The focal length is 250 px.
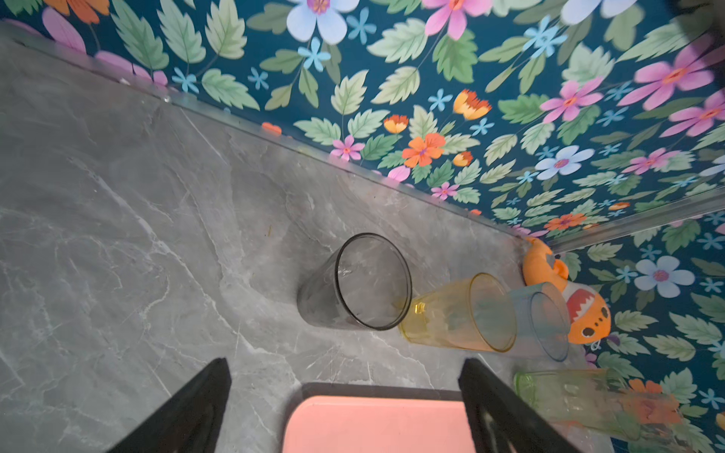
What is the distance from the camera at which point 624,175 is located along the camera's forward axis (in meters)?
0.507

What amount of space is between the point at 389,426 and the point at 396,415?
1.6 centimetres

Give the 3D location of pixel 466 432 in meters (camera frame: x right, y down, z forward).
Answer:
(0.173, 0.286, 0.379)

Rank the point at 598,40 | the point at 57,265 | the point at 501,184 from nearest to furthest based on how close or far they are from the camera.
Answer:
the point at 57,265
the point at 598,40
the point at 501,184

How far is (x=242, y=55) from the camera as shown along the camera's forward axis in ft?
1.068

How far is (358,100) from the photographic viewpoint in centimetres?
38.2

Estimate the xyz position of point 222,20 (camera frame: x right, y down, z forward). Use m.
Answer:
(-0.148, -0.225, 0.294)

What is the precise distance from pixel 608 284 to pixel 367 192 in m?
0.699

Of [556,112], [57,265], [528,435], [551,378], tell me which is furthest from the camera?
[551,378]

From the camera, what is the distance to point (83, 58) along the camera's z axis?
0.313 meters

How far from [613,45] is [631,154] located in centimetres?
25.7

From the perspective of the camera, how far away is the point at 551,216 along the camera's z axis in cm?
64.8

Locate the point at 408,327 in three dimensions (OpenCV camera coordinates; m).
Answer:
(0.083, 0.137, 0.372)

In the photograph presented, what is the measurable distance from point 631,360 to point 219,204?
0.937m

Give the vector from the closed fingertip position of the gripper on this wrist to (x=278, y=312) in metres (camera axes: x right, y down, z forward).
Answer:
(-0.089, 0.047, 0.217)

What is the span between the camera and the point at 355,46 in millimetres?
317

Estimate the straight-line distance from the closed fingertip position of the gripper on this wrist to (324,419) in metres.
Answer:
0.253

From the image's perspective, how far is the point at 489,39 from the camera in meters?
0.305

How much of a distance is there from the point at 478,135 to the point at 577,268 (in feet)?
1.897

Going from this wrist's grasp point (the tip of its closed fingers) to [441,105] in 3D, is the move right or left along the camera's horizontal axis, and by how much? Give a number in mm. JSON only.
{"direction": "right", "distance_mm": 137}

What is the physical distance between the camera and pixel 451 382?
0.401m

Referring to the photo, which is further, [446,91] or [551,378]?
[551,378]

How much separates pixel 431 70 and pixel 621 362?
795 mm

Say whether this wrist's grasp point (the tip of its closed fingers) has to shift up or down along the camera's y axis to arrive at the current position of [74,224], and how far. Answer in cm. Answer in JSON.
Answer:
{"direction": "up", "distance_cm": 5.4}

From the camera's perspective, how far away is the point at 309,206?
39.0 cm

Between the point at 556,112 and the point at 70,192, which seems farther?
the point at 556,112

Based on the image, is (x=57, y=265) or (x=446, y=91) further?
(x=446, y=91)
